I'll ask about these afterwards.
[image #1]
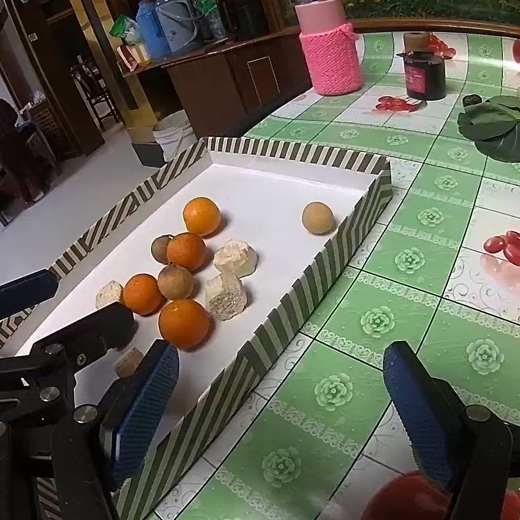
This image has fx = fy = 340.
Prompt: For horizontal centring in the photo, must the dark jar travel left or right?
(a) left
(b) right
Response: (a)

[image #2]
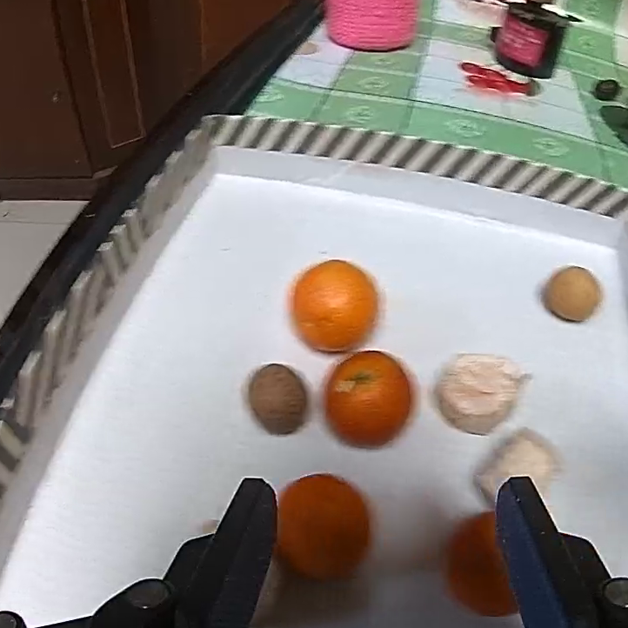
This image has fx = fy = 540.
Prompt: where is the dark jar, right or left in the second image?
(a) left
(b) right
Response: (b)

